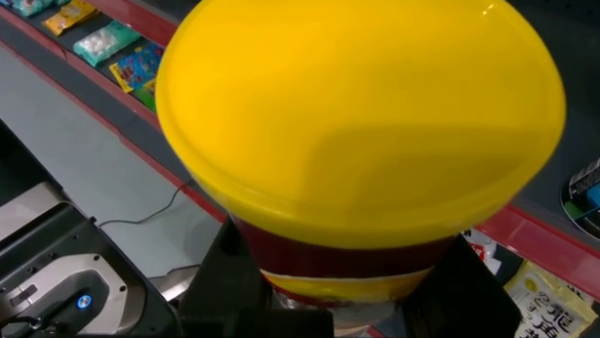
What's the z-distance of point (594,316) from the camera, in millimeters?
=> ~584 millimeters
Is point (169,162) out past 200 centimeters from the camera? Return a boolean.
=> false
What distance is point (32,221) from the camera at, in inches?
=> ~16.7 inches
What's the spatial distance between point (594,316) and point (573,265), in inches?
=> ~19.3 inches
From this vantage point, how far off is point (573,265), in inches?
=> ~10.3 inches
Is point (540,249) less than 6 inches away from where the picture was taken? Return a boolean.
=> false
